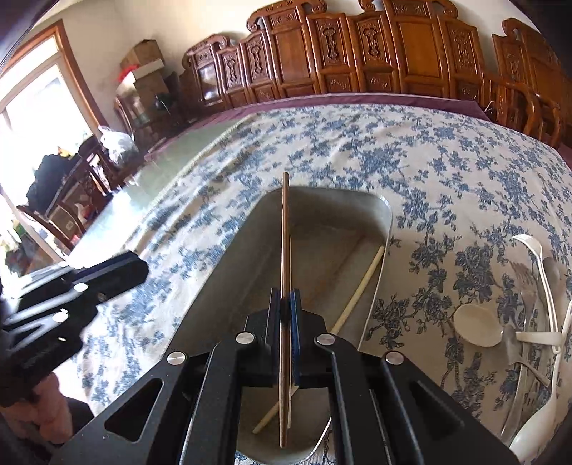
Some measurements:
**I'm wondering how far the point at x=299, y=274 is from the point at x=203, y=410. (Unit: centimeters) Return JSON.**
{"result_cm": 16.7}

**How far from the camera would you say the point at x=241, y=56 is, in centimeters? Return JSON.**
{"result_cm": 105.4}

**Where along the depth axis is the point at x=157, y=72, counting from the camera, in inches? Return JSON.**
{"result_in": 48.1}

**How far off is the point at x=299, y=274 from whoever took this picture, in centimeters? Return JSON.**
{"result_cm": 20.7}

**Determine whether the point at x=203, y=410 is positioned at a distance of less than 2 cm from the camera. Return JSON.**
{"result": false}

